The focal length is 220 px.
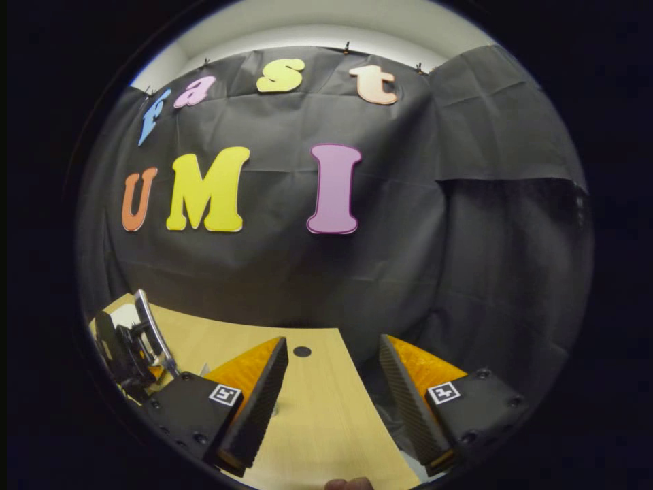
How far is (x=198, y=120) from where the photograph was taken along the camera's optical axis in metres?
0.652

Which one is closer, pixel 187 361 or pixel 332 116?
pixel 187 361

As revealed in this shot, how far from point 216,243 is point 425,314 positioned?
0.890 metres

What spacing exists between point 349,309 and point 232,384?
29.68 inches

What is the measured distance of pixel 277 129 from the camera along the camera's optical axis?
27.06 inches

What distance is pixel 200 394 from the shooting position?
5.7cm

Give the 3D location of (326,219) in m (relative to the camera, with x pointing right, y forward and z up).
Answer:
(-0.001, 0.732, 0.097)

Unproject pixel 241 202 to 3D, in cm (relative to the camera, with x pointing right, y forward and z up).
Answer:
(-28.3, 70.3, 16.7)

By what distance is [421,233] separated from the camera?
0.812 meters

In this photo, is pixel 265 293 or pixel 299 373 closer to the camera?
pixel 299 373

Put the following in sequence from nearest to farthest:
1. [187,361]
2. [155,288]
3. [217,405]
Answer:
[217,405] → [187,361] → [155,288]

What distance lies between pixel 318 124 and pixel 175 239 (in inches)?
27.46

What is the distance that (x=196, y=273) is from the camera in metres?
0.703

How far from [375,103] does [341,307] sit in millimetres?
932

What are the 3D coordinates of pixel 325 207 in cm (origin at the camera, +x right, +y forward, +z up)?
(-0.3, 72.9, 14.3)

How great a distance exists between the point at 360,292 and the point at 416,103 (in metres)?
0.974

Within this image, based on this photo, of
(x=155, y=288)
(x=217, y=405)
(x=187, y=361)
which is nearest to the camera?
(x=217, y=405)

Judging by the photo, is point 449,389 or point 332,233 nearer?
point 449,389

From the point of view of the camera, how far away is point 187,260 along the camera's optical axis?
692 millimetres

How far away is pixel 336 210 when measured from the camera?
0.735 m

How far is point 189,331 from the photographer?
63.2cm

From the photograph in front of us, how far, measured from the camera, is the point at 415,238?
810mm

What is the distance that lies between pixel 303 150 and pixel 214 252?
0.500 meters
